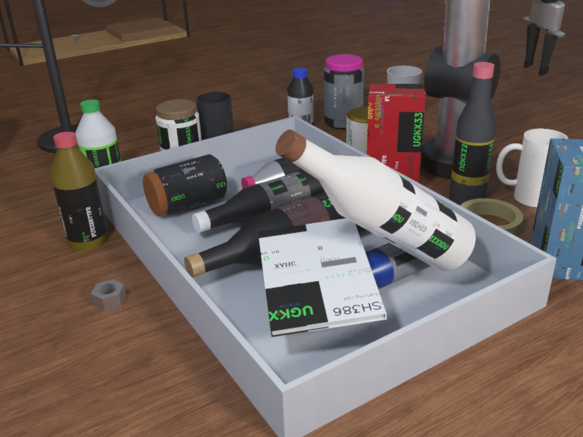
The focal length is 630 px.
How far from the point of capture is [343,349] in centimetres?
76.3

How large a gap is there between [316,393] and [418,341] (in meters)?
0.136

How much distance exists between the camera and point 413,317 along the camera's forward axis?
810 millimetres

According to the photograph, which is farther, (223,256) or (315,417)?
(223,256)

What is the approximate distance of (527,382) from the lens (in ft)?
2.333

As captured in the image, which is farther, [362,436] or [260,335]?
[260,335]

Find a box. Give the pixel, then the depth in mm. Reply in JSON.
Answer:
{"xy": [396, 126], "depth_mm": 1037}

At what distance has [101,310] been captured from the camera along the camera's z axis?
2.775 feet

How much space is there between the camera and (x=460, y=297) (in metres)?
0.842

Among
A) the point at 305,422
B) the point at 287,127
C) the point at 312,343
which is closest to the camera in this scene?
the point at 305,422

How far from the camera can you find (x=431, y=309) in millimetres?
823

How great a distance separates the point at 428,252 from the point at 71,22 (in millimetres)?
1931

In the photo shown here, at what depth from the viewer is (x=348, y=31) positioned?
2.062m

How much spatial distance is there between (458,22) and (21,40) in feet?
5.249

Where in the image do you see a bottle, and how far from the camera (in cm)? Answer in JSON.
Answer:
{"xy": [77, 195], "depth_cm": 92.7}

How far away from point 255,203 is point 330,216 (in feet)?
0.438

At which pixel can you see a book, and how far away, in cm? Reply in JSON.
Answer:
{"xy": [318, 277], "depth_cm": 77.5}

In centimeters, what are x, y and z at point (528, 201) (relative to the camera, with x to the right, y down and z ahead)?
(39.2, -2.8, 104.9)

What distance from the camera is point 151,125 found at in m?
1.409

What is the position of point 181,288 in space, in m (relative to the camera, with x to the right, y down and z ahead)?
(-0.138, 0.088, 0.801)
